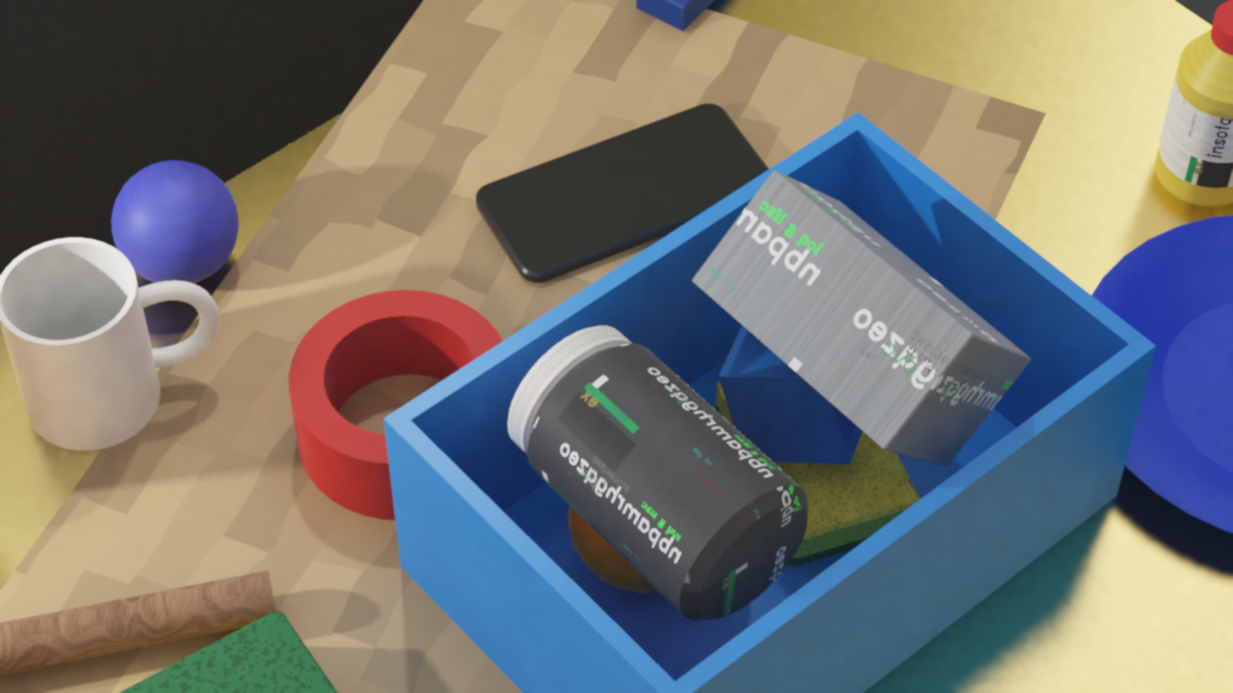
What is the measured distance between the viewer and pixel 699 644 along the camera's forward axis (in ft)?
4.01

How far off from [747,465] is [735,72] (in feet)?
1.38

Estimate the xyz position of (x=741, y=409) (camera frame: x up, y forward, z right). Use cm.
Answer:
(-3.0, 122.9, 6.0)

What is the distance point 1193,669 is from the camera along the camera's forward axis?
1.22 meters

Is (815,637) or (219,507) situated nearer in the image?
(815,637)

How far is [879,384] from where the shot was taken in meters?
1.14

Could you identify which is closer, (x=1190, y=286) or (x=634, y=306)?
(x=634, y=306)

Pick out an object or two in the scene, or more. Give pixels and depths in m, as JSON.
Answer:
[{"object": "jar", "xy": [658, 473], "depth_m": 1.106}, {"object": "phone", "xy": [617, 192], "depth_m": 1.401}]

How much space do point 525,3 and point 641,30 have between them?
0.07 metres

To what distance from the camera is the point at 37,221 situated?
5.927 feet

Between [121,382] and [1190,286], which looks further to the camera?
[1190,286]

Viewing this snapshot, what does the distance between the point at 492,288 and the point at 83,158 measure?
1.775ft

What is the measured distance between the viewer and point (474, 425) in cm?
120.2

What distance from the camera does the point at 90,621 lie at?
1204mm

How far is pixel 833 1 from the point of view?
1509 mm

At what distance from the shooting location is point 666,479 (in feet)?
3.62

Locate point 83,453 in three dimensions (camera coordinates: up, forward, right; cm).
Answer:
(-5.5, 129.8, -27.2)

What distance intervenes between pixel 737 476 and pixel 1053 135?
0.43 m
